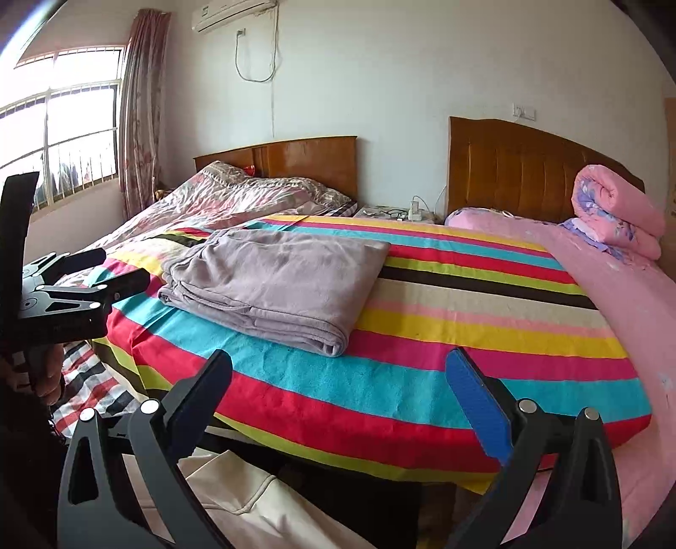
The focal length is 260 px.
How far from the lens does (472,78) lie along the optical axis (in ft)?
3.76

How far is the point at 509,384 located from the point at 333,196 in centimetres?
157.3

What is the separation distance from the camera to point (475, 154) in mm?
1282

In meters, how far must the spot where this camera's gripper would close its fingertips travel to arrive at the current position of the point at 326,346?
0.14

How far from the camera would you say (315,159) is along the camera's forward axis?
1692 mm

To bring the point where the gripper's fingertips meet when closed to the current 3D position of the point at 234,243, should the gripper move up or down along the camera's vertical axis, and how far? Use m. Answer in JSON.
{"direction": "up", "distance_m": 0.097}

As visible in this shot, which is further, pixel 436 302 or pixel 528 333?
pixel 436 302

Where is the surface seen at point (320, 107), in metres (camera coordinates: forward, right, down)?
(1.544, -0.144, -1.205)

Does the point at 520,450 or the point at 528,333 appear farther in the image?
the point at 528,333

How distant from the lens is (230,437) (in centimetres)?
22.4

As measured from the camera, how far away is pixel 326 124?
1.59m

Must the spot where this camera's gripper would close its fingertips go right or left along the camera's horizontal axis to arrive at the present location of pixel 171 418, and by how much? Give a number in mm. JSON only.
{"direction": "left", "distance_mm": 54}

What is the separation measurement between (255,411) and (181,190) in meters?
1.95

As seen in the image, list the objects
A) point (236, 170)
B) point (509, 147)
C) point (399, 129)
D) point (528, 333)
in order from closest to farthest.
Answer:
point (528, 333) < point (509, 147) < point (399, 129) < point (236, 170)

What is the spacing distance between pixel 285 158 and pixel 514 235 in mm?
1574

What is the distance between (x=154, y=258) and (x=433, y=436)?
60.5 centimetres

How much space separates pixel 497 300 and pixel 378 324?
0.20m

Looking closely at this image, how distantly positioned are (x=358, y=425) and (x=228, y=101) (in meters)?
2.38

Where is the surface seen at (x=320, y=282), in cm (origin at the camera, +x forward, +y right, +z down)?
(32.2, -2.5, 0.4)

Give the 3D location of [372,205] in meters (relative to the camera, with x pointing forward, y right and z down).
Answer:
(1.769, 0.220, -0.514)

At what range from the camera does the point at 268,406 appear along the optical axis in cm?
21.3

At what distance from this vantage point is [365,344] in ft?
0.93

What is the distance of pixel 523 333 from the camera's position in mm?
274

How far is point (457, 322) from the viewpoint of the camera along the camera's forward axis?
1.006ft

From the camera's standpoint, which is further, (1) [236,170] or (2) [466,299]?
(1) [236,170]

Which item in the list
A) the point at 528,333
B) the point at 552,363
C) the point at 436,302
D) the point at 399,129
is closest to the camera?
the point at 552,363

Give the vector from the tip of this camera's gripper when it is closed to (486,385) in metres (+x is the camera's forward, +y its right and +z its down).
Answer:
(-0.052, 0.051, 0.002)
